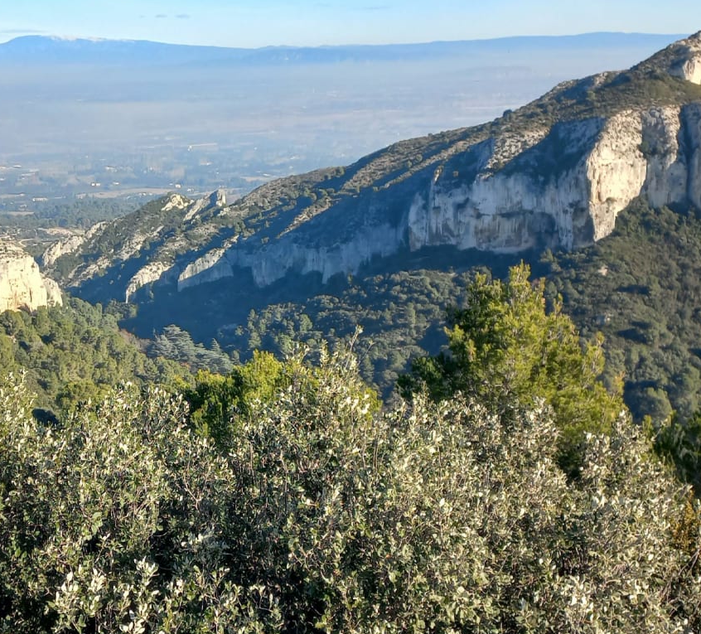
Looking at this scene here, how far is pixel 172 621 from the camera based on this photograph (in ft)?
24.1

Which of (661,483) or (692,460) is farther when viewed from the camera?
(692,460)

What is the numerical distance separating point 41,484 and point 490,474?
17.5 ft

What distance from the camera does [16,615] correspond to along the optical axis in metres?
7.94

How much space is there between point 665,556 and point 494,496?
1963mm

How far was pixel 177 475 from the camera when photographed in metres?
9.54

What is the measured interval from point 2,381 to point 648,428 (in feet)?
54.7

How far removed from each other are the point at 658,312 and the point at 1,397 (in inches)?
3229

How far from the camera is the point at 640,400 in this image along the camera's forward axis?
68459 millimetres

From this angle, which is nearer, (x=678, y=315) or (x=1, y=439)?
(x=1, y=439)

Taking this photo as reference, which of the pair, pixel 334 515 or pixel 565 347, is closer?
pixel 334 515

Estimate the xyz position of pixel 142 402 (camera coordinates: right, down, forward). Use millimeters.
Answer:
(-3041, 1258, 11567)

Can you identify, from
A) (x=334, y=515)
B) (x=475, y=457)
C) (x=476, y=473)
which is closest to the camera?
(x=334, y=515)

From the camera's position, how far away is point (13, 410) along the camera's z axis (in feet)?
33.5

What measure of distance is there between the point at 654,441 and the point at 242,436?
1554cm

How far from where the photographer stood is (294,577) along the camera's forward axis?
322 inches

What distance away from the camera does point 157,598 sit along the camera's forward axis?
25.1 feet

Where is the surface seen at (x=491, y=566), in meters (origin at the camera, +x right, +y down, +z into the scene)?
(1.37, 2.54, 8.62)

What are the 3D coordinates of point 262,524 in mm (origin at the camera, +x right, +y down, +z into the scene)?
(-924, 2135, 8327)

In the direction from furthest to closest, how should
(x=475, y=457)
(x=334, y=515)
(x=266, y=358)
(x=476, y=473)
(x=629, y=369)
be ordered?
(x=629, y=369) → (x=266, y=358) → (x=475, y=457) → (x=476, y=473) → (x=334, y=515)

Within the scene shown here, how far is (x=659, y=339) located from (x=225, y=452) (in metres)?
73.5

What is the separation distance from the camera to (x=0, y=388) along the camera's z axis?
11.1 meters

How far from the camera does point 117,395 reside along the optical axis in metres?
10.8
